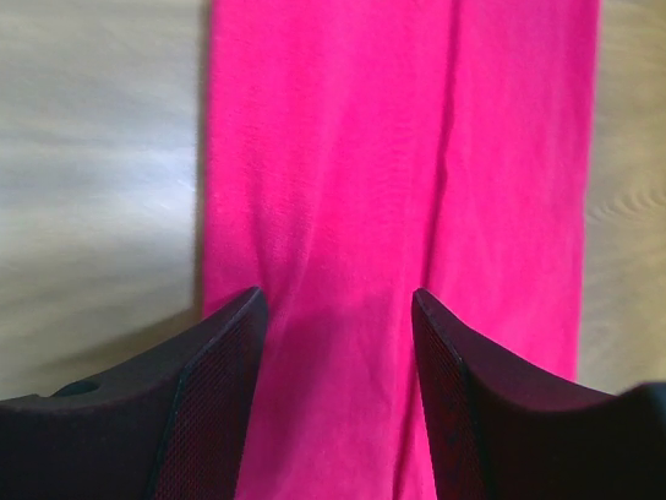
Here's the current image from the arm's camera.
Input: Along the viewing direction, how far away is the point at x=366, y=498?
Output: 17.0 centimeters
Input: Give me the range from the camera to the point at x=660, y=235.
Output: 33.1 centimeters
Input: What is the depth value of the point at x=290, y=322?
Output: 15.6 centimeters
